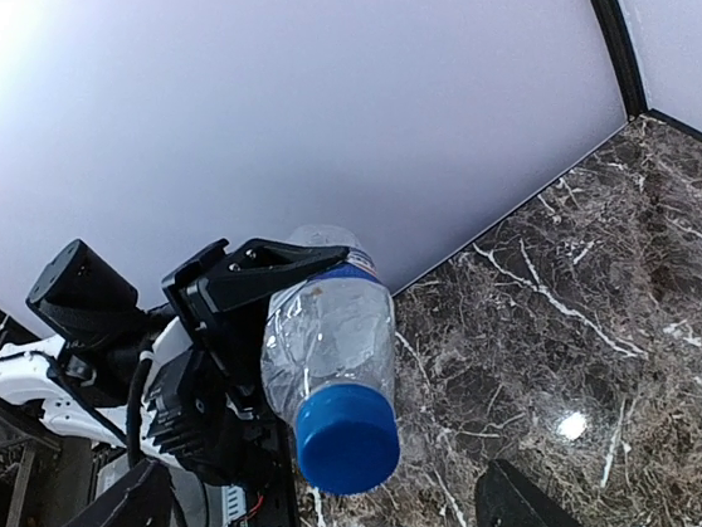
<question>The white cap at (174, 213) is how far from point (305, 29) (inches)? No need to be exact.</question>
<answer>No white cap in this image.</answer>
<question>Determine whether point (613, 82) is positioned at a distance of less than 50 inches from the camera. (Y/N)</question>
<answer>Y.</answer>
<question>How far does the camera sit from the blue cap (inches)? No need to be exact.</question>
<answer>5</answer>
